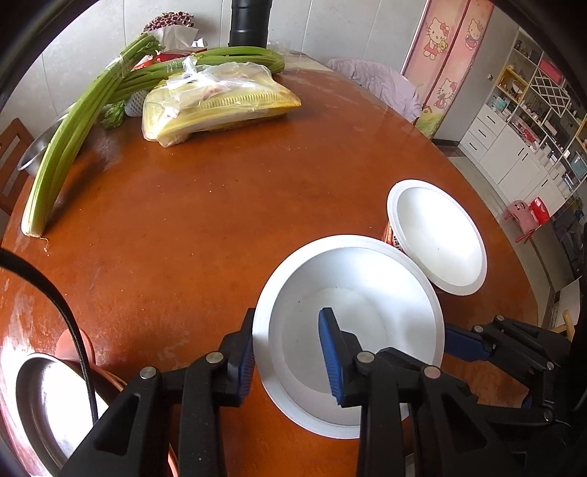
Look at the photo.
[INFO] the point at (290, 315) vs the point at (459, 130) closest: point at (290, 315)
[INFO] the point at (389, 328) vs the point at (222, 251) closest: point at (389, 328)
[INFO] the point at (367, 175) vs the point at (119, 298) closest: point at (119, 298)
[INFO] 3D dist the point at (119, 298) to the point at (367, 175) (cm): 28.4
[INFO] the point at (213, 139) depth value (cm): 24.4
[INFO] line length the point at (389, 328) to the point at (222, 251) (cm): 13.7
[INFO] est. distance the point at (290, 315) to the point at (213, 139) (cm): 23.3
